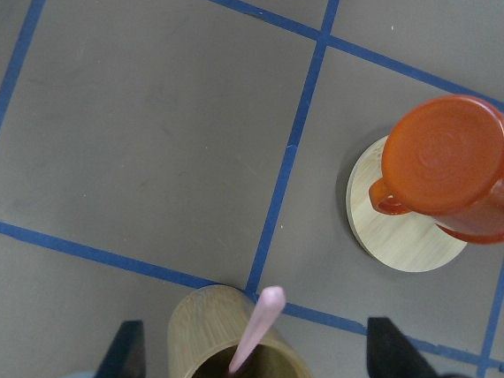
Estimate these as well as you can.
[request] What's the offset between my fingertips and the orange cup, per axis of my own frame? Roughly is fine.
[reply] right 0.10 metres / up 0.07 metres / forward 0.06 metres
